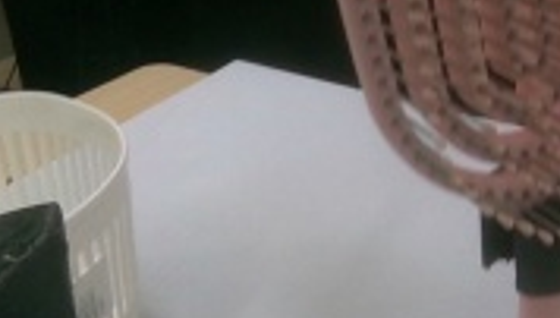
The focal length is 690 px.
<question>Camera distance of the spot at pixel (325, 269)?</question>
<answer>roughly 37.7 cm</answer>
<question>What is the distance between the camera and the spot at pixel (7, 281)?</question>
<answer>roughly 7.5 cm</answer>
<question>How far off is the pink brush at (514, 29) from whoever took this picture?</question>
<answer>roughly 13.5 cm</answer>
<question>Along the viewing direction, how far away is the spot at pixel (272, 262)?</question>
<answer>roughly 38.3 cm</answer>
<question>distance from camera to the white tabletop at (287, 281)?</question>
<answer>roughly 36.8 cm</answer>
